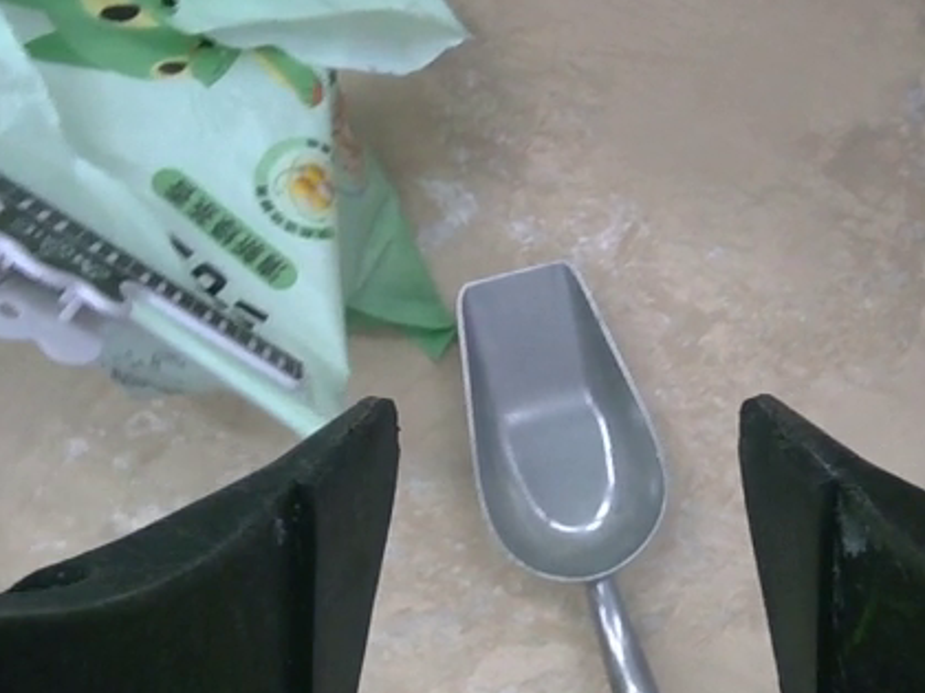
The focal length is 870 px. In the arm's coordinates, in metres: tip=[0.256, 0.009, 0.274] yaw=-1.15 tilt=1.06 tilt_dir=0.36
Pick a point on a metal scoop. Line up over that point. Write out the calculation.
Metal scoop: pixel (571, 482)
Where the gripper would land: (512, 443)
Error right in the image ≈ 0.028 m
Error up in the image ≈ -0.018 m
Image right, in the arm's axes = (cos(yaw), sin(yaw)) = (cos(-1.15), sin(-1.15)) = (0.408, -0.913)
Image up, in the arm's axes = (-sin(yaw), cos(yaw)) = (0.913, 0.408)
Move = error right × image right + error up × image up = 0.028 × (0.408, -0.913) + (-0.018) × (0.913, 0.408) = (-0.005, -0.033) m
Goal = tip + move = (0.256, 0.009) + (-0.005, -0.033) = (0.251, -0.024) m
Distance to move = √((-0.005)² + (-0.033)²) = 0.033 m
Lined up before the move (within 0.02 m)? 0.033 ≥ 0.02, so no
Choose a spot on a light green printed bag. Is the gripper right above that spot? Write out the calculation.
Light green printed bag: pixel (111, 122)
Where the gripper would land: (512, 443)
Error right in the image ≈ -0.134 m
Error up in the image ≈ 0.098 m
Image right, in the arm's axes = (cos(yaw), sin(yaw)) = (cos(-1.15), sin(-1.15)) = (0.408, -0.913)
Image up, in the arm's axes = (-sin(yaw), cos(yaw)) = (0.913, 0.408)
Move = error right × image right + error up × image up = -0.134 × (0.408, -0.913) + 0.098 × (0.913, 0.408) = (0.035, 0.162) m
Goal = tip + move = (0.256, 0.009) + (0.035, 0.162) = (0.291, 0.171) m
Distance to move = √(0.035² + 0.162²) = 0.166 m
Lined up (within 0.02 m)? 0.166 ≥ 0.02, so no
